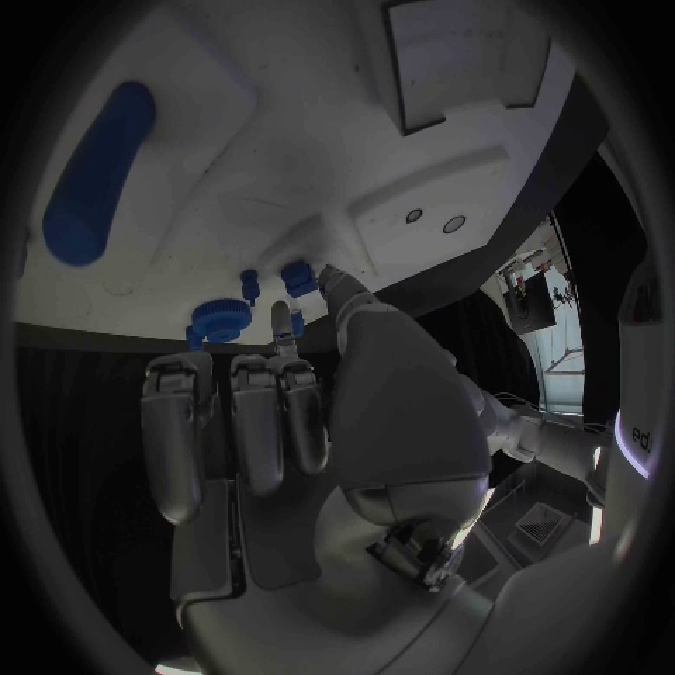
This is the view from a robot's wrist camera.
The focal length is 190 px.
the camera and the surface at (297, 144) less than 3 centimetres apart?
no
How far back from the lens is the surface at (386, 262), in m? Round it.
about 0.17 metres
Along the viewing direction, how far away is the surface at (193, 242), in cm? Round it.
about 9 centimetres
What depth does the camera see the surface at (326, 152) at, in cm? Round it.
about 7 centimetres
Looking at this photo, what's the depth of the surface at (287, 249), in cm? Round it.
about 12 centimetres
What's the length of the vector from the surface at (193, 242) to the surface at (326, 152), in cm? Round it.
about 8 centimetres
